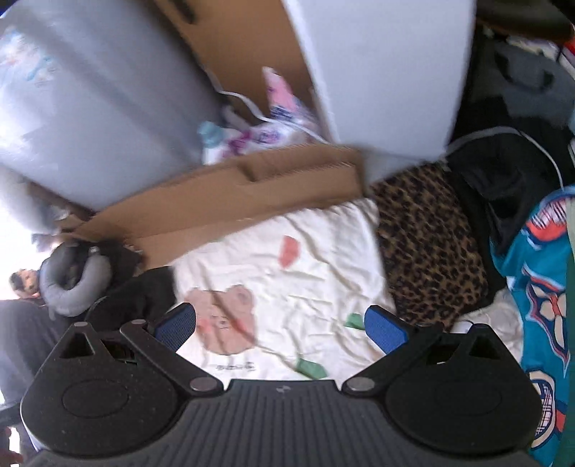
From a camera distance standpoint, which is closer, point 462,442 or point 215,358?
point 462,442

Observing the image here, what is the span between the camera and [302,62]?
468 mm

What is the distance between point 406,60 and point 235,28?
1.084 ft

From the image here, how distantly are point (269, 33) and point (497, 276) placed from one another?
2.202 ft

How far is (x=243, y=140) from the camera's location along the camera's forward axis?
48.0 cm

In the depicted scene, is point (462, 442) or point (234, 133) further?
point (234, 133)

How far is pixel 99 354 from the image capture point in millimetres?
60

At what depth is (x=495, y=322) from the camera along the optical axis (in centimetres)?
41.8

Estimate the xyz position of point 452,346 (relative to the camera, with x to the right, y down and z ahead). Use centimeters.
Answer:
(5.4, 3.2, 7.1)

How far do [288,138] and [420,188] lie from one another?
0.28 meters

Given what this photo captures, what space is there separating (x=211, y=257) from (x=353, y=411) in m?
0.65

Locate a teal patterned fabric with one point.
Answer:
(539, 287)

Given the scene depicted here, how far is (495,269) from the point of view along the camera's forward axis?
1.384ft

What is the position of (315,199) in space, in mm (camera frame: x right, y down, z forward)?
(61, -107, 577)

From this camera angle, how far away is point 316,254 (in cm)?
57.9

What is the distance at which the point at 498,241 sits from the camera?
394 mm

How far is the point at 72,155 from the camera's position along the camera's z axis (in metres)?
0.38

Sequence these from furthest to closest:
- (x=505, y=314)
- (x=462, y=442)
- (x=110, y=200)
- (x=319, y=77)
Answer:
1. (x=110, y=200)
2. (x=505, y=314)
3. (x=319, y=77)
4. (x=462, y=442)
